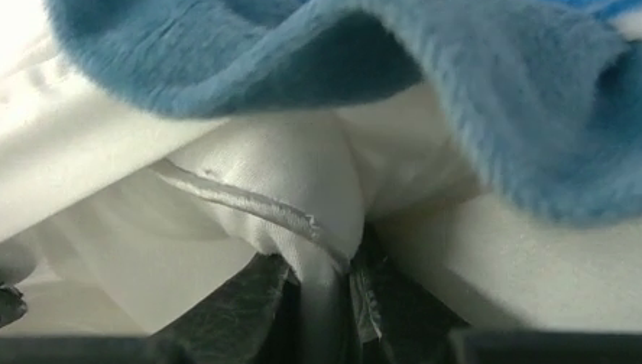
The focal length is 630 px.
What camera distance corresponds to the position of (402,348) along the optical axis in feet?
0.244

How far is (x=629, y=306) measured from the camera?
3.77 inches

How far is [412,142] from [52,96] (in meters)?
0.063

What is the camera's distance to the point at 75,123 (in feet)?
0.359

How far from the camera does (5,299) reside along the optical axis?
13.3 cm

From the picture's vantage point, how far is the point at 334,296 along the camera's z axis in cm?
10.5

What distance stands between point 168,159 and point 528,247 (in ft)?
0.210

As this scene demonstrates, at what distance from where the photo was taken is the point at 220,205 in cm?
10.8

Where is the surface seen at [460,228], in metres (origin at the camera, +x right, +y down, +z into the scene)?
(0.025, 0.008, 0.114)

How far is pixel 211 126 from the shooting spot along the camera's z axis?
107mm

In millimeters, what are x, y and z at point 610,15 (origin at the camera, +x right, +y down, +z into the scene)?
(44, -25, 93)

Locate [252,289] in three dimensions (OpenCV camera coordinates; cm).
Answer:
(-1.1, 1.7, 9.8)

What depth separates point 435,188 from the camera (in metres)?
0.114

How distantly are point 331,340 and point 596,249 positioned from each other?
45 mm

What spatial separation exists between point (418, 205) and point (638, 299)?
0.041 metres

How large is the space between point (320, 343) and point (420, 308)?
20 mm

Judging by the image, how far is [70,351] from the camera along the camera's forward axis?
0.035 metres
